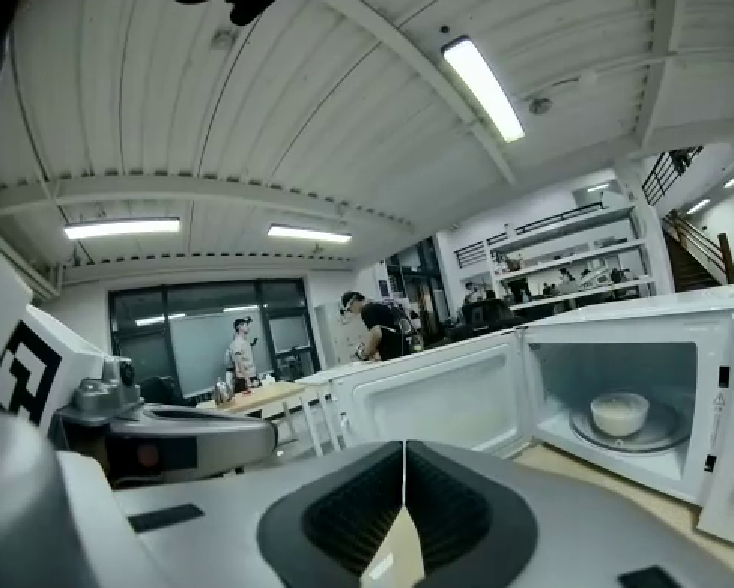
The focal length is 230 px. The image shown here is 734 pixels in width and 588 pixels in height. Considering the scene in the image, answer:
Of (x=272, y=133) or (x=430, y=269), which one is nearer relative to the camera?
(x=272, y=133)

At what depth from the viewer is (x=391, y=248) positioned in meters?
4.403

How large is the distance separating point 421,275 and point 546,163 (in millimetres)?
3089

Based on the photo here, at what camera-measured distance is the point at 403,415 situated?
0.328 m

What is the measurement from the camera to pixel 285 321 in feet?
14.460

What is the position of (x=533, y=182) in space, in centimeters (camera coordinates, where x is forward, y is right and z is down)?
(263.2, 229.0, -169.6)

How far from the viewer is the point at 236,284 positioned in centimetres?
412.4

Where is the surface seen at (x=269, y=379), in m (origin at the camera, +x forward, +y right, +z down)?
(2.369, -1.099, 0.915)

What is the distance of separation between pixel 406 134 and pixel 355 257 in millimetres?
3099

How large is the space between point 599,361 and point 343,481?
0.649 m

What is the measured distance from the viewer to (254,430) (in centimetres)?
12.6

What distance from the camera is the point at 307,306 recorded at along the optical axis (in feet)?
15.314

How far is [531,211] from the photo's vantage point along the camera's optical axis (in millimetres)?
3772

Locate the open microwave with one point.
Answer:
(682, 384)

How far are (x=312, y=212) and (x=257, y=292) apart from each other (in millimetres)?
2186

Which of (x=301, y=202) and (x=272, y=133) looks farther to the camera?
(x=301, y=202)

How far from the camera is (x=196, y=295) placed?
11.882 ft

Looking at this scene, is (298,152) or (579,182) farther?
(579,182)
